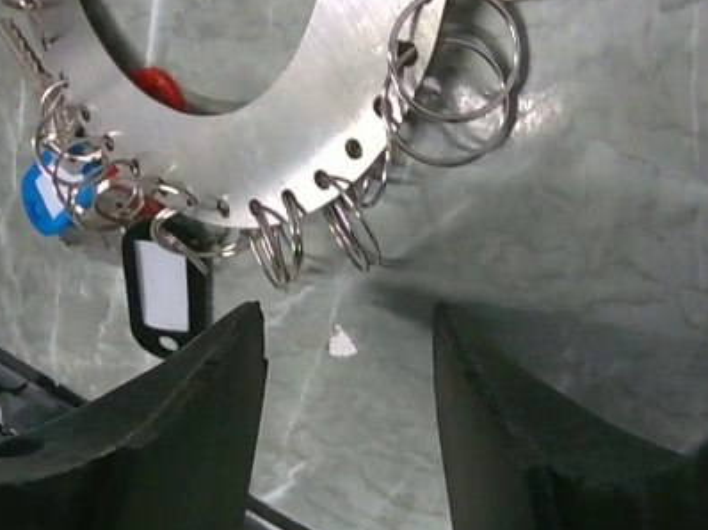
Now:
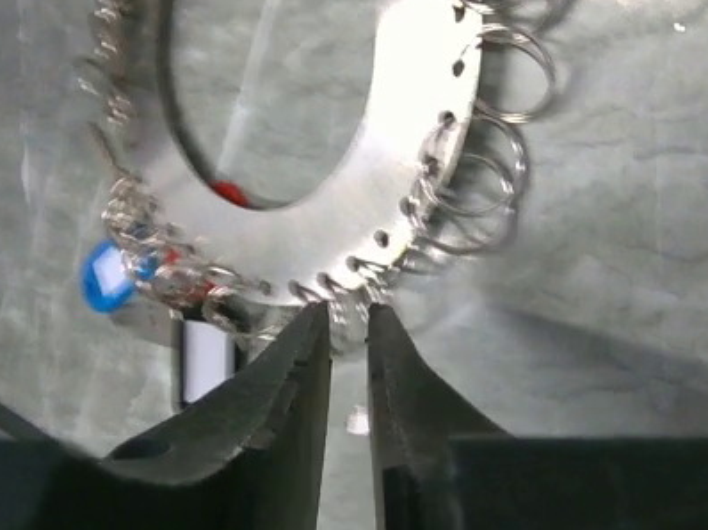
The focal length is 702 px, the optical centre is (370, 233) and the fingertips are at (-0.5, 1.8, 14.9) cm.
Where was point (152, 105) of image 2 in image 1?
out of view
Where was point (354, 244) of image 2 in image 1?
[320, 155]
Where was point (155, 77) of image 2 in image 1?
out of view
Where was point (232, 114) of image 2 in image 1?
out of view
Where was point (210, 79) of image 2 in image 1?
out of view
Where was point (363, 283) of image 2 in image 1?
[332, 201]
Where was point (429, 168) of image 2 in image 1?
[406, 57]
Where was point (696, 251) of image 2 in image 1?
out of view
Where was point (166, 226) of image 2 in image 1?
[103, 139]
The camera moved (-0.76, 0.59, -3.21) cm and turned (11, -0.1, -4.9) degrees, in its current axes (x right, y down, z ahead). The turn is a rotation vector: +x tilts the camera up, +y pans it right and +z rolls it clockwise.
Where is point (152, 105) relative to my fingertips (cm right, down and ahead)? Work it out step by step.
Match in image 1: out of view, so can't triangulate
Depth ≈ 22.8 cm
Right of the camera = (x − centre x) × depth ÷ focal length = (152 − 370) × 22.8 ÷ 702 = -7.1 cm
Down from the camera = (y − centre y) × depth ÷ focal length = (105 − 233) × 22.8 ÷ 702 = -4.2 cm
Offset = (right, down, depth) − fingertips = (-7.1, -4.2, 22.8) − (-0.5, 1.8, 14.9) = (-6.6, -6.0, 7.9) cm
Is that point where the fingertips would close? no
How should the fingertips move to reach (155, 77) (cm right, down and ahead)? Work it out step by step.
Match in image 1: out of view, so can't triangulate
Depth ≈ 22.5 cm
Right of the camera = (x − centre x) × depth ÷ focal length = (155 − 370) × 22.5 ÷ 702 = -6.9 cm
Down from the camera = (y − centre y) × depth ÷ focal length = (77 − 233) × 22.5 ÷ 702 = -5.0 cm
Offset = (right, down, depth) − fingertips = (-6.9, -5.0, 22.5) − (-0.5, 1.8, 14.9) = (-6.4, -6.8, 7.6) cm
Is that point where the fingertips would close? no
